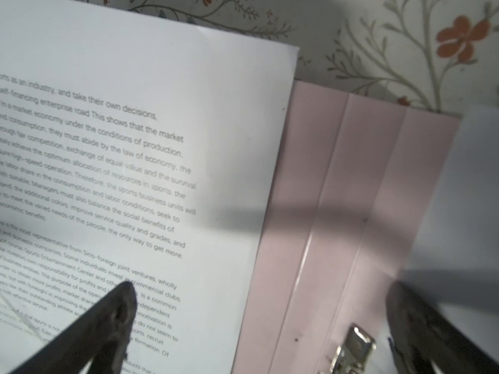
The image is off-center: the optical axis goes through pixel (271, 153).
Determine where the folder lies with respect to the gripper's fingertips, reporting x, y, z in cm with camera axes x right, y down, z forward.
(3.1, -3.8, 0.6)
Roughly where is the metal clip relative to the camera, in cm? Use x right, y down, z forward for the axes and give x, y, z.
(3.7, 7.7, 10.5)
